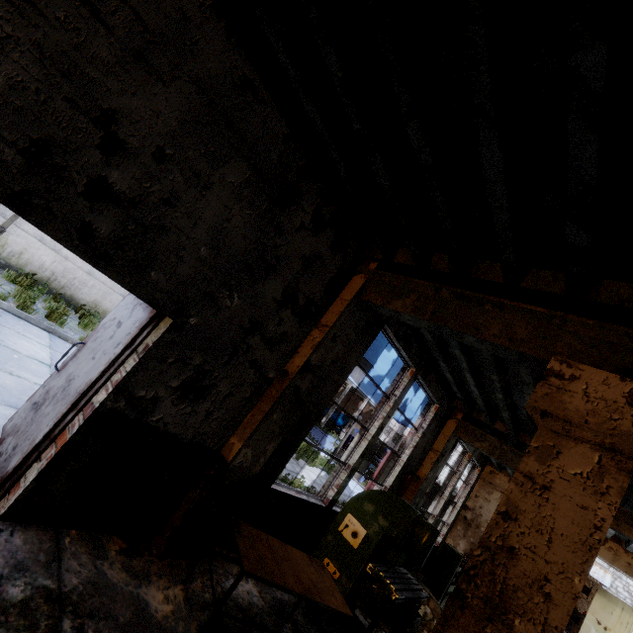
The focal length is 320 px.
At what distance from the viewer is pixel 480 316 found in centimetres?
332

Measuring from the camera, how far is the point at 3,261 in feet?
31.0

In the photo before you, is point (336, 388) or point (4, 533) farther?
point (336, 388)

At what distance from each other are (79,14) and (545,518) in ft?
15.4

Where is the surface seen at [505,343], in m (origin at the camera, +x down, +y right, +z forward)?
(0.27, 1.85, 3.09)

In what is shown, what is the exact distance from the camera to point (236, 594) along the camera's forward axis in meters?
3.90

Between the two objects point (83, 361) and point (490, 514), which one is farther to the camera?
point (490, 514)

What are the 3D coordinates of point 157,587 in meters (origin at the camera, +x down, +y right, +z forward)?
(2.76, -1.61, 3.21)

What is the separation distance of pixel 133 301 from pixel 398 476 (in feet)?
22.5

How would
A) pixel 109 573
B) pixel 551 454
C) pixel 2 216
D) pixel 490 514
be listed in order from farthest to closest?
pixel 490 514, pixel 2 216, pixel 109 573, pixel 551 454

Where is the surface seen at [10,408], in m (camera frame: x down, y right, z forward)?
(1.25, -4.12, 4.26)

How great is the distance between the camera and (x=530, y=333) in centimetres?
297

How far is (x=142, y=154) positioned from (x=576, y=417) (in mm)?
4004

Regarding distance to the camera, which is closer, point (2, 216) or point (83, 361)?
point (83, 361)

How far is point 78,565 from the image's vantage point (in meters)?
2.86

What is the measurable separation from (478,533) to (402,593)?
30.6 ft

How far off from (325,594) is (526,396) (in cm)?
405

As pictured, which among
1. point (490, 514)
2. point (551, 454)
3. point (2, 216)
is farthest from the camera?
point (490, 514)

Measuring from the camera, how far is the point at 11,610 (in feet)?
7.33

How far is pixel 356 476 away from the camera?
21.3 meters

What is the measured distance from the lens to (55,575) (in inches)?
104

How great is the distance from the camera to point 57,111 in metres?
2.25

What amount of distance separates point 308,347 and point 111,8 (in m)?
3.58
